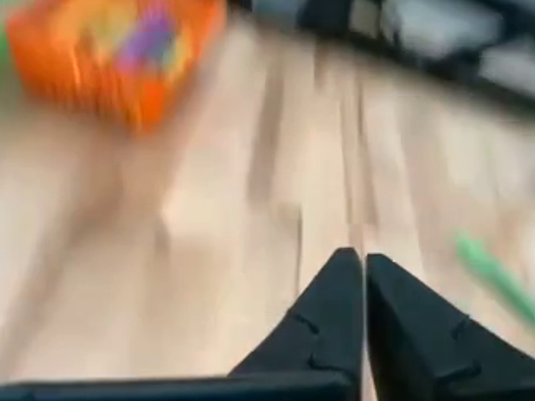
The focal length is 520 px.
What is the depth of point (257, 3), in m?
0.55
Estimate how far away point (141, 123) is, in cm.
34.7
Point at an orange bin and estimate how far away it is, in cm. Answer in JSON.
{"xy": [112, 34], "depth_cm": 39.5}
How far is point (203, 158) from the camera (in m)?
0.36
